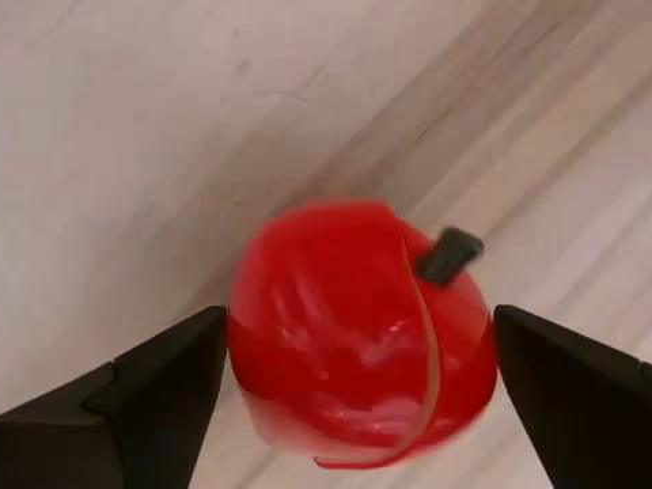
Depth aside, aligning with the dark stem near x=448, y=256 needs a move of 1 cm right and 2 cm up.
